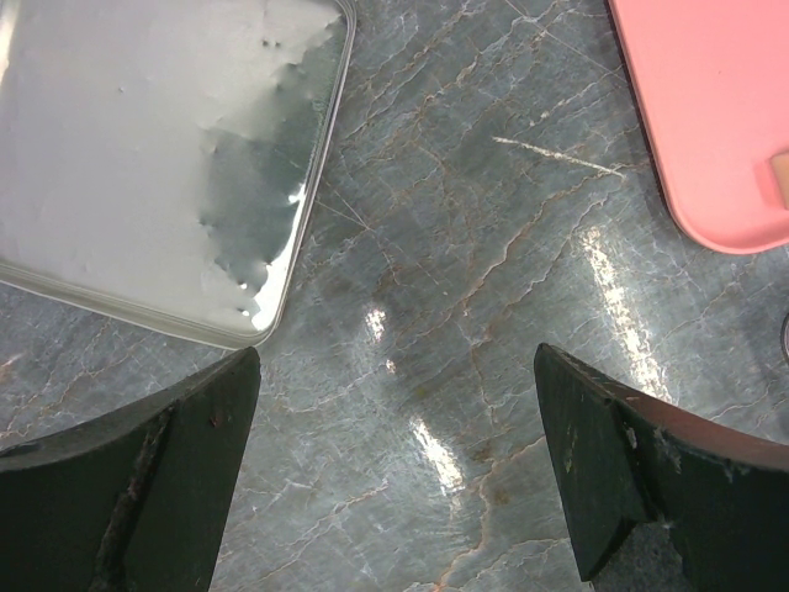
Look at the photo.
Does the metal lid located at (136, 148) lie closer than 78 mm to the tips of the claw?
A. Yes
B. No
B
